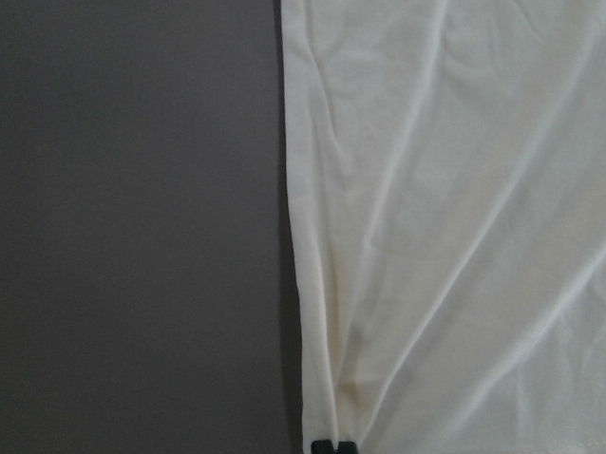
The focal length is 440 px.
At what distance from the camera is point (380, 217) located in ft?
0.570

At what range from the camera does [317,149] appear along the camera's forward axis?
0.171 meters

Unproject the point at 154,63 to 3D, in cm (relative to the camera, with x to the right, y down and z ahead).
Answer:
(-5.5, -6.1, 16.4)

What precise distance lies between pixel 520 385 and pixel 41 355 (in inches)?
7.18

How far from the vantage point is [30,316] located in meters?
0.152

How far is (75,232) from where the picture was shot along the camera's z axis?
0.513 feet

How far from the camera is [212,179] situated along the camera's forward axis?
0.164 metres

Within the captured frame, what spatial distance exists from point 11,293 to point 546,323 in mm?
204

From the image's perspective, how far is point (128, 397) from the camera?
6.11 inches

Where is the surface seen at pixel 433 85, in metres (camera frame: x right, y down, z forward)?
(0.053, -0.058, 0.181)

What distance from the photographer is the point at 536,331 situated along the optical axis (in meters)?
0.179

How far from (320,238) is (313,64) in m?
0.068

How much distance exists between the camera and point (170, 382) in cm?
15.8

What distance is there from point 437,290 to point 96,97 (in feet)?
0.483

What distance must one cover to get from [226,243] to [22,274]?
7.1 cm

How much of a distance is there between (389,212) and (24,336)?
139 millimetres

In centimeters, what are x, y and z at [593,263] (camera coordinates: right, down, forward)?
(12.2, 1.5, 18.5)

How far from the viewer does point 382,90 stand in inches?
6.97
